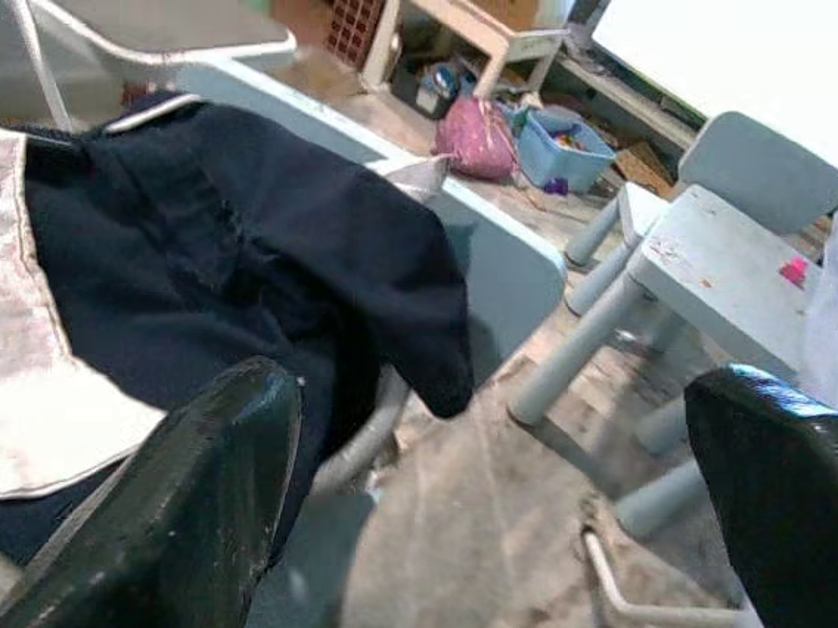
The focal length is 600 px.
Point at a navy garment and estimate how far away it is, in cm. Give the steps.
Location: (208, 242)
Edge pixels: (136, 397), (361, 167)
Size in the image = sqrt((361 - 136)**2 + (397 - 167)**2) = 322 px
True size ~ 19.7 cm
Depth = focal length * true size / size in the image = 600 * 19.7 / 322 = 36.7 cm
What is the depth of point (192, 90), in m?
0.488
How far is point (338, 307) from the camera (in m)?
0.362
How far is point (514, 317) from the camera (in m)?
0.486
